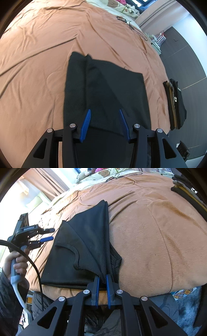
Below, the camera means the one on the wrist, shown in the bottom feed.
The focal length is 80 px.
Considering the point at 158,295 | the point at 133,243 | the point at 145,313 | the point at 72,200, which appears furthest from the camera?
the point at 72,200

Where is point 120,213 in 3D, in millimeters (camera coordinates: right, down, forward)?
(48, -111, 220)

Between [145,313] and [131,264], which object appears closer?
[145,313]

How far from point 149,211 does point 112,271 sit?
0.183 m

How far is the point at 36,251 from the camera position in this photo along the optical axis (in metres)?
0.456

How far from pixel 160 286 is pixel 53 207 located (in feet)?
3.946

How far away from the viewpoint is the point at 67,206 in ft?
1.915

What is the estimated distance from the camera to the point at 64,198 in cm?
77.4

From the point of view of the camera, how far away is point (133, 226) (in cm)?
17.7

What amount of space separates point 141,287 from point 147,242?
0.082 metres

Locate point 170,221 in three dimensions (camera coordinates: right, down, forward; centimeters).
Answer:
(15.4, -7.3, 13.7)

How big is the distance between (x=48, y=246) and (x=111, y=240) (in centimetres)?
36.7

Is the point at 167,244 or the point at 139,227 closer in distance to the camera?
the point at 167,244

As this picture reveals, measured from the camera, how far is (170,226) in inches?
5.19

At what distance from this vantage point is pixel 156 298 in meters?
0.102

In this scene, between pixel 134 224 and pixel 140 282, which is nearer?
pixel 140 282

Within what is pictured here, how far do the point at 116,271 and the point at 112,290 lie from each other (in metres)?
0.060

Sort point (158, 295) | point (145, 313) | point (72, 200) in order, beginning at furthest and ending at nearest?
1. point (72, 200)
2. point (158, 295)
3. point (145, 313)

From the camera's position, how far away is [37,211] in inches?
39.13

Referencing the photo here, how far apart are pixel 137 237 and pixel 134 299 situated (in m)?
0.124

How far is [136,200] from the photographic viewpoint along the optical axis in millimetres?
226

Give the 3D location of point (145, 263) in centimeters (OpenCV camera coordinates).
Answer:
(7.1, 1.8, 12.8)

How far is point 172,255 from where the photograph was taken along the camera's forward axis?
109mm
